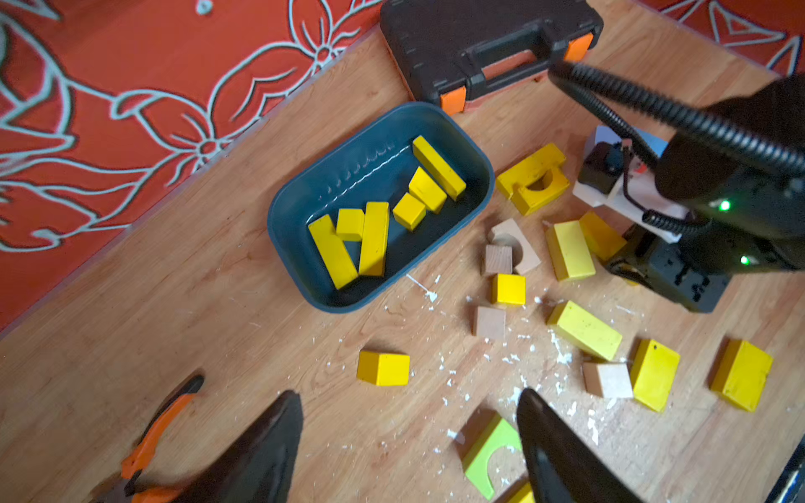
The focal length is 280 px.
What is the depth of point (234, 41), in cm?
37.0
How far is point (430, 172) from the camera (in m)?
0.376
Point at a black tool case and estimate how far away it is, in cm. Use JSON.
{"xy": [457, 39], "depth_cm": 37.7}
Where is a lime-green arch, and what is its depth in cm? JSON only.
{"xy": [488, 453], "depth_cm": 26.5}
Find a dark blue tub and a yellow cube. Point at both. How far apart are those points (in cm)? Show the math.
Dark blue tub: pixel (331, 174), depth ≈ 35.6 cm
Yellow cube: pixel (383, 367), depth ≈ 29.7 cm
Offset across the image ≈ 21.7 cm
Depth offset = 35.6 - 29.7 = 5.9 cm
Straight-line distance = √(offset across the image² + depth offset²) = √(21.7² + 5.9²) = 22.5 cm
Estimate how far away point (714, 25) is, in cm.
44.8
